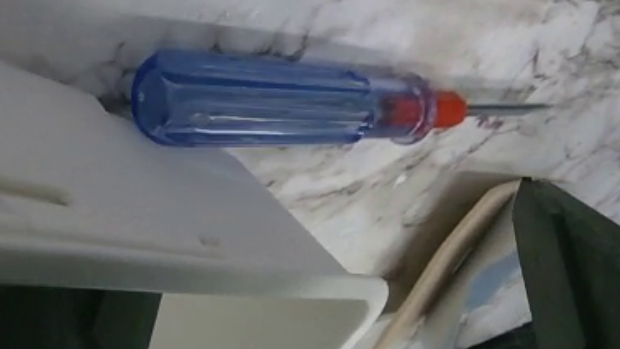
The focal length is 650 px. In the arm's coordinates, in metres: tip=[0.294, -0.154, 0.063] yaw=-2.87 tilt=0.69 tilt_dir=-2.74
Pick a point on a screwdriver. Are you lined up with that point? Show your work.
Screwdriver: pixel (194, 97)
Going straight down, the gripper lands at: (275, 124)
Offset right in the picture ≈ -0.017 m
Offset up in the picture ≈ 0.017 m
Picture right, in the arm's axes = (cos(yaw), sin(yaw)) = (cos(-2.87), sin(-2.87)) = (-0.963, -0.268)
Picture up, in the arm's axes = (-sin(yaw), cos(yaw)) = (0.268, -0.963)
Move = offset right * picture right + offset up * picture up = -0.017 * (-0.963, -0.268) + 0.017 * (0.268, -0.963) = (0.021, -0.012) m
Target = tip + move = (0.294, -0.154) + (0.021, -0.012) = (0.315, -0.166) m
Distance to move = sqrt(0.021^2 + (-0.012)^2) = 0.024 m
Lined up (within 0.02 m)? 0.024 >= 0.02, so no
